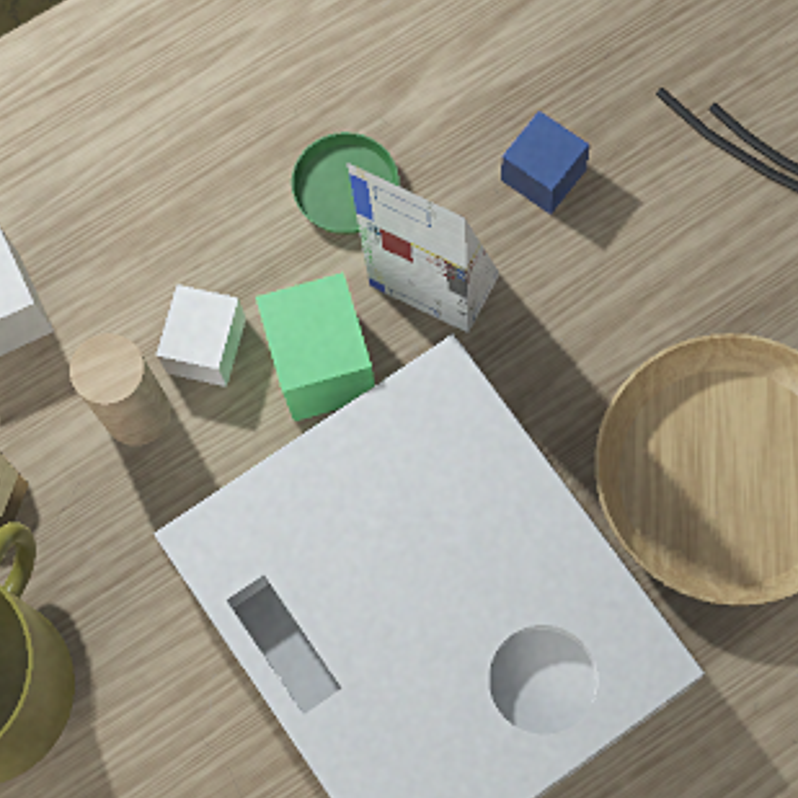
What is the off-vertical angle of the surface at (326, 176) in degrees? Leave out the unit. 90
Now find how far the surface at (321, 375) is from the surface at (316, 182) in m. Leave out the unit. 0.13
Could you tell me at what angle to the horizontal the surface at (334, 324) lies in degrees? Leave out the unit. 0
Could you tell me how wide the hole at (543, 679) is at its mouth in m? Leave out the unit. 0.05
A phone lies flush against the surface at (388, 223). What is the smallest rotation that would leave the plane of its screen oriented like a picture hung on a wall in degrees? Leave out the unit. 0
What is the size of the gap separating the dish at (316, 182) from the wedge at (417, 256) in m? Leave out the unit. 0.01
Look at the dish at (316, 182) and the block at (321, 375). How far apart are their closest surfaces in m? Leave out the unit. 0.04
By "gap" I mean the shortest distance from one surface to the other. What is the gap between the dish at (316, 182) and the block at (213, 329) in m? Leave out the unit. 0.06
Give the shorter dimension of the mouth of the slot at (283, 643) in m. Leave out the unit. 0.02
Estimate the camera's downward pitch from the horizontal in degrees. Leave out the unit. 73
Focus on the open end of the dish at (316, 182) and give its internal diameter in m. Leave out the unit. 0.05
